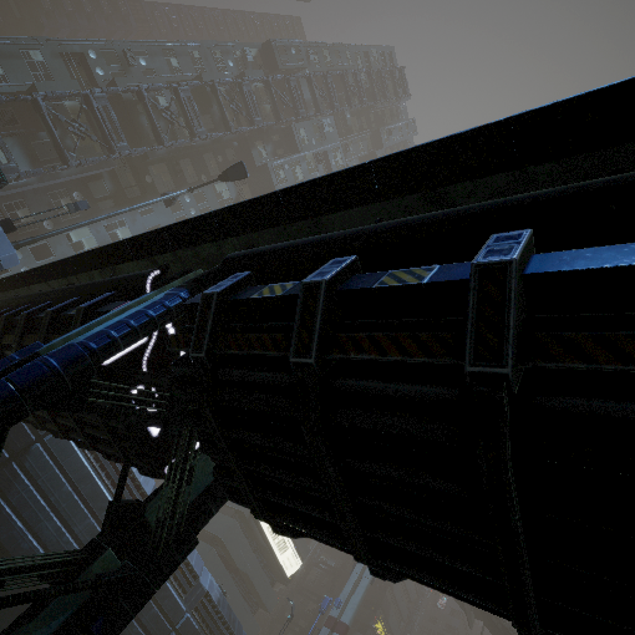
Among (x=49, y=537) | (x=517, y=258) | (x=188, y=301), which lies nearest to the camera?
(x=517, y=258)

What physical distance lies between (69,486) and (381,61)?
7468cm

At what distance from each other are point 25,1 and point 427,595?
11282cm

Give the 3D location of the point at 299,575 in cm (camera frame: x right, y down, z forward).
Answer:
(-250, 3535, 5373)

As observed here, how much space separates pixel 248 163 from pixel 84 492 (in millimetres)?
35503

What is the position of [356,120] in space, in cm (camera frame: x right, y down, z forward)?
(589, -2988, 6116)

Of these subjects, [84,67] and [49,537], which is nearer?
[49,537]

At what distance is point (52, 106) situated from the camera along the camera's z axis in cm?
2719

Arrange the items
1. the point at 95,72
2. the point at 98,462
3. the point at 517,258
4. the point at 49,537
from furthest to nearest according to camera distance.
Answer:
the point at 95,72 → the point at 98,462 → the point at 49,537 → the point at 517,258

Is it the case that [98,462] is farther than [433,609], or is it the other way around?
[433,609]

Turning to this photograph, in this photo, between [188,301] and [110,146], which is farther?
[110,146]

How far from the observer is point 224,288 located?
3978 mm

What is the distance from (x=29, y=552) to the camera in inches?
575

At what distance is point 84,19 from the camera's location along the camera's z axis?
58402 millimetres

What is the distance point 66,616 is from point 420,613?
3357 inches

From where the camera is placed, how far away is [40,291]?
9.24 meters

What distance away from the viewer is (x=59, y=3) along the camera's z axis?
55864mm

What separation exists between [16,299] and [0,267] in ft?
20.5

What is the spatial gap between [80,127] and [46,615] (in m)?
32.9

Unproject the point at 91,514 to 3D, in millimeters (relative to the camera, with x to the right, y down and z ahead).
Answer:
(-9622, 8393, 16561)

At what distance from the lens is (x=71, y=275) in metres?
8.90

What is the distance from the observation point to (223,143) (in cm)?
4035

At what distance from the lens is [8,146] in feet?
82.3
